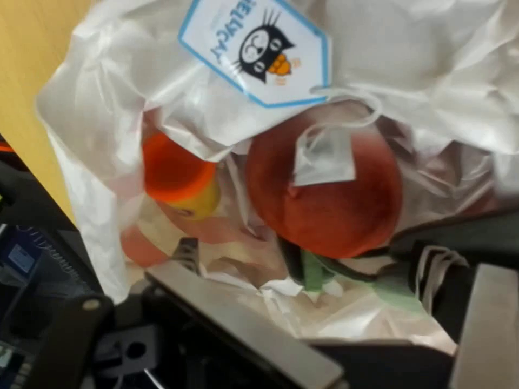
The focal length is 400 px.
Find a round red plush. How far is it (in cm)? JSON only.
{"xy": [336, 218], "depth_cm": 16.1}
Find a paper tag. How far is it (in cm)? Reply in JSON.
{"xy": [252, 38], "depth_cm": 11.9}
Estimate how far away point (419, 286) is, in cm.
15.5
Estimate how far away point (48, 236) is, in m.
2.730
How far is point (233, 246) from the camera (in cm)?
24.1
